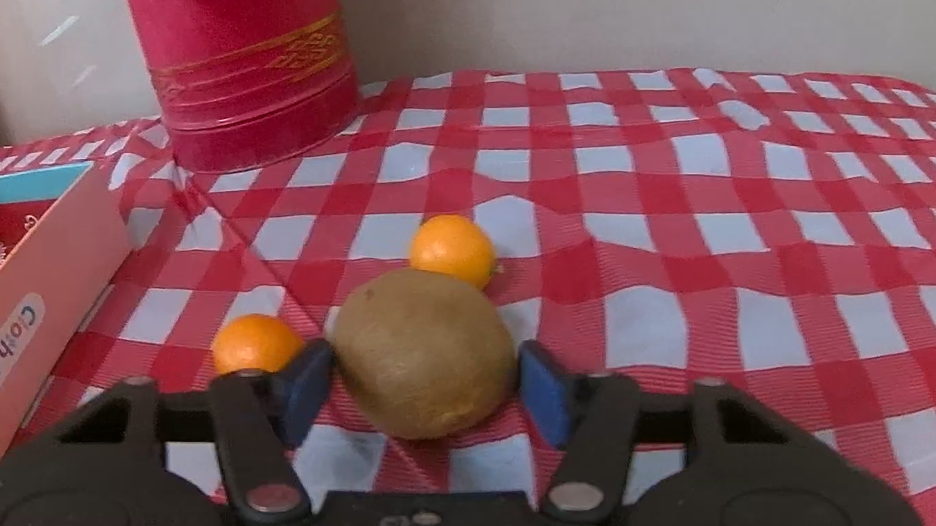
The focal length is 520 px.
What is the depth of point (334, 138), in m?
0.35
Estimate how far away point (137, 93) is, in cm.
48.3
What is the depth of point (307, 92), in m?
0.33
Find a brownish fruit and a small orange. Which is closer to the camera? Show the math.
Brownish fruit: pixel (423, 345), depth ≈ 14.2 cm
Small orange: pixel (449, 245), depth ≈ 19.7 cm
Depths: 14.2 < 19.7
Answer: brownish fruit
